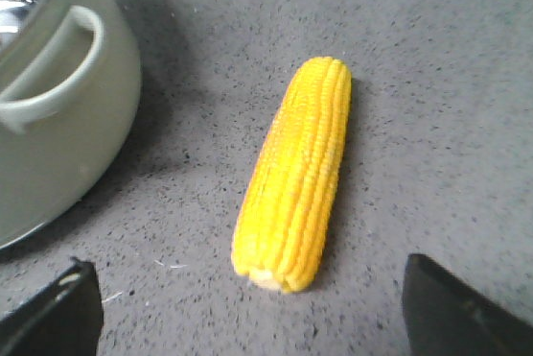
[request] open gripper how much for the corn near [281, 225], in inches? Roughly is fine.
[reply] 2
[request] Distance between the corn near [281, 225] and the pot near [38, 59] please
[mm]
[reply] 149
